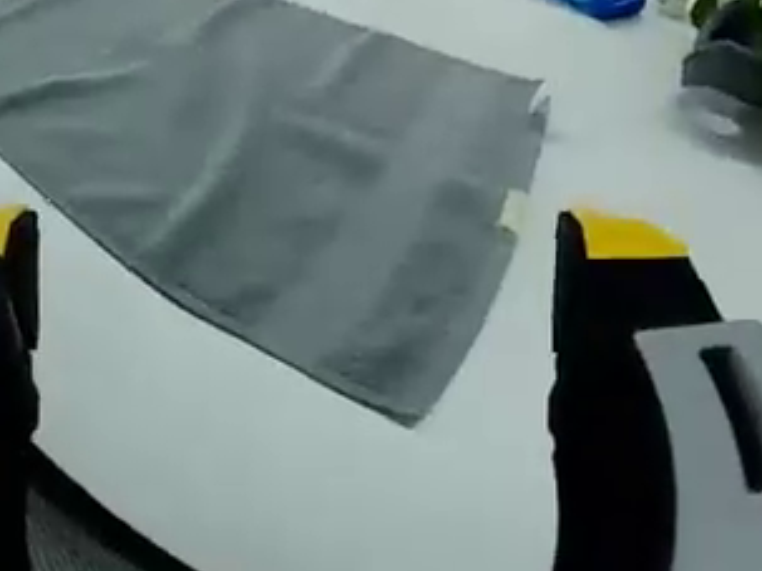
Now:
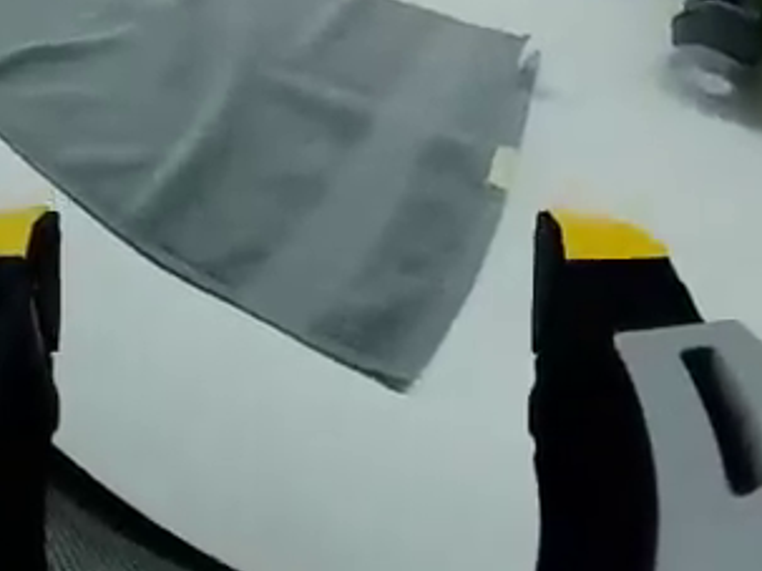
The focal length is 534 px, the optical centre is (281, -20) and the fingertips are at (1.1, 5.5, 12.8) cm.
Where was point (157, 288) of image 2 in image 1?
[170, 323]
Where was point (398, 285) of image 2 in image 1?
[408, 325]
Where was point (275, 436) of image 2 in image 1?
[284, 469]
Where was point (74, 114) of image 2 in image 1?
[88, 150]
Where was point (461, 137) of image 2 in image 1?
[472, 179]
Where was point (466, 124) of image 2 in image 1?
[477, 167]
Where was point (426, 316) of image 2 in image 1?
[435, 357]
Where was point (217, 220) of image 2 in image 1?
[230, 259]
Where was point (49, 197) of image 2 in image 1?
[61, 226]
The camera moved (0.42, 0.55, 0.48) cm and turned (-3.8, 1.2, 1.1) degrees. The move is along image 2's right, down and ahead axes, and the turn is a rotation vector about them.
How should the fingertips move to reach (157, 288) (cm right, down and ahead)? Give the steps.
In image 1: (170, 323)
Lens distortion: too large to triangulate
Depth by eye ≈ 22.7 cm
Right of the camera ≈ -6.2 cm
Down from the camera ≈ 15.2 cm
Offset = (right, down, depth) − fingertips = (-6.2, 15.2, 22.7) − (1.1, 5.5, 12.8) = (-7.3, 9.7, 9.9) cm
If I closed now, would that point be between the fingertips? no
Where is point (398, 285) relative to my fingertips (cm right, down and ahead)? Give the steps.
In image 1: (408, 325)
Lens distortion: too large to triangulate
Depth by eye ≈ 23.2 cm
Right of the camera ≈ 5.9 cm
Down from the camera ≈ 15.3 cm
Offset = (right, down, depth) − fingertips = (5.9, 15.3, 23.2) − (1.1, 5.5, 12.8) = (4.8, 9.8, 10.4) cm
If I closed now, would that point be between the fingertips? no
